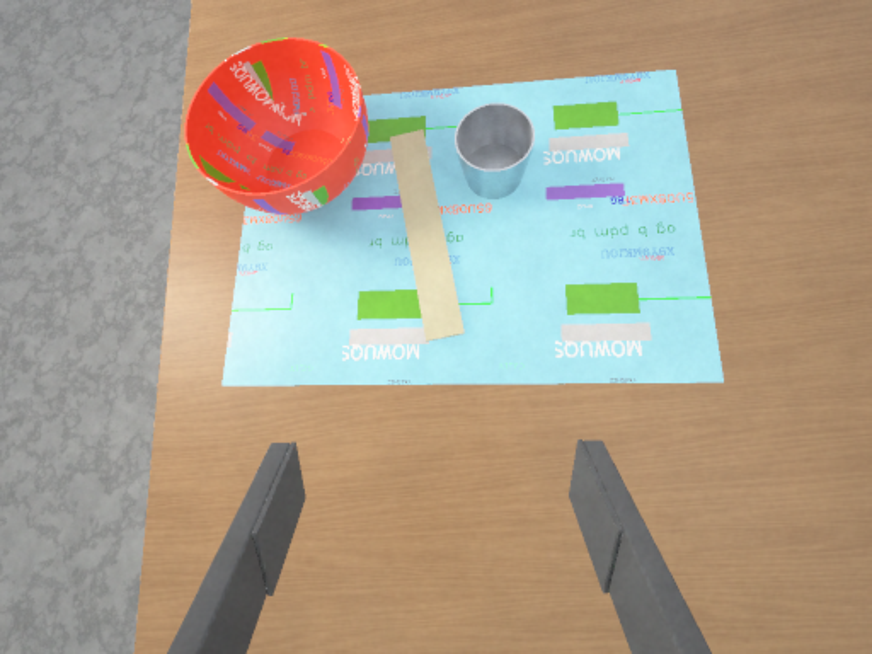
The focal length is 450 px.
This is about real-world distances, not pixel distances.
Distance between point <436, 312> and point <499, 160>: 13.4 centimetres
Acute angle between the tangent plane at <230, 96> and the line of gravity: 10°
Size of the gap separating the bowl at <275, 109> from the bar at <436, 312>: 2.6 centimetres
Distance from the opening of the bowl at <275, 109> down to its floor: 6.5 centimetres
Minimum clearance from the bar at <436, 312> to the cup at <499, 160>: 2.6 centimetres
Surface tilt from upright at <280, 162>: 90°
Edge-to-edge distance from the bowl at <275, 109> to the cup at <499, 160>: 6.6 centimetres
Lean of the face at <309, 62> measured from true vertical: 7°
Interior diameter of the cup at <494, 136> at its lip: 5.4 centimetres
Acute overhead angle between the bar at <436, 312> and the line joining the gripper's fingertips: 80°
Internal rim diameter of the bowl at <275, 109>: 13.1 centimetres
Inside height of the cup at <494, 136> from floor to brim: 3.8 centimetres
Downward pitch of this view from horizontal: 74°
